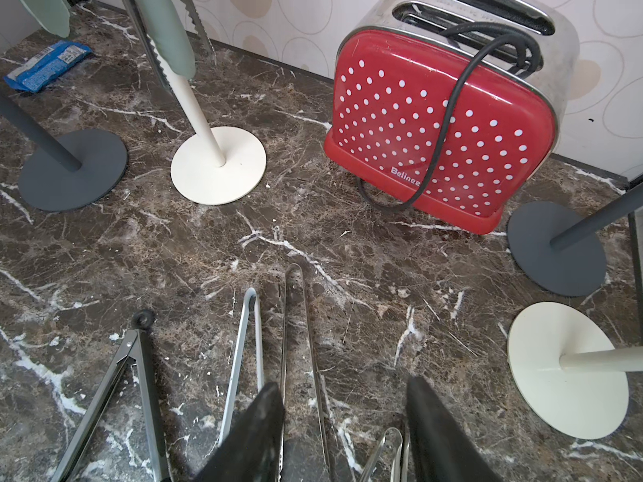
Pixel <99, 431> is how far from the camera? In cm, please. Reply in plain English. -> Around 29.5 cm.
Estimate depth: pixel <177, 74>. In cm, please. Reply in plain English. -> Roughly 29.9 cm.
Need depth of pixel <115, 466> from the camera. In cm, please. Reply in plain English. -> Depth: 28.3 cm.
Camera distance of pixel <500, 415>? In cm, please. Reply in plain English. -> Pixel <500, 415> sits about 28.4 cm away.
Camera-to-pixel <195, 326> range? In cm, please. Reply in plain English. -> Estimated at 33.3 cm.
